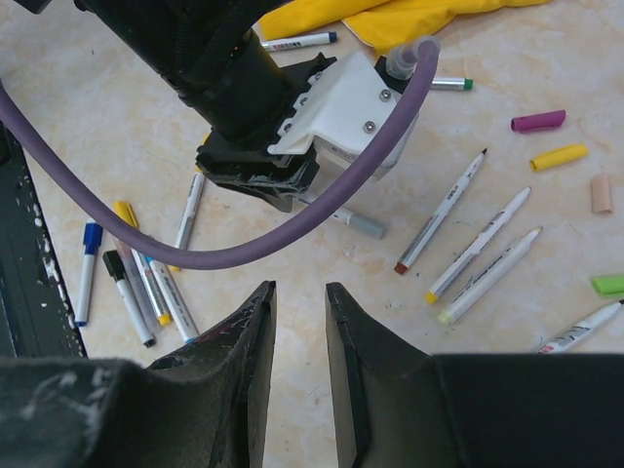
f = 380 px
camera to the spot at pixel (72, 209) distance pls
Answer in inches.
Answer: 16.3 inches
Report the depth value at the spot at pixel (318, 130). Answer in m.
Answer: 0.187 metres
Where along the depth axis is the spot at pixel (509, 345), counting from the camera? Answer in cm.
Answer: 29.4 centimetres
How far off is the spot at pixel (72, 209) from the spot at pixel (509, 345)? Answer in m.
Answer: 0.447 metres
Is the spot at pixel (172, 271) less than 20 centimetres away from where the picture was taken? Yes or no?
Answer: no
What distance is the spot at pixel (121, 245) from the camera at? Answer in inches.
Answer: 14.8 inches
